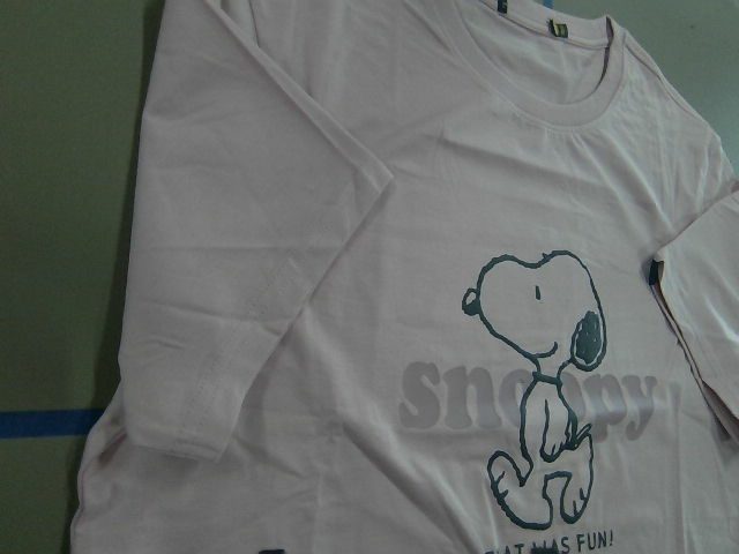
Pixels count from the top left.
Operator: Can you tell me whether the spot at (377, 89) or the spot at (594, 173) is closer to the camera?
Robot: the spot at (377, 89)
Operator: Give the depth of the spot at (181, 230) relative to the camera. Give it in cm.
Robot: 24 cm
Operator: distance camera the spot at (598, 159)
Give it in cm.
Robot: 39 cm
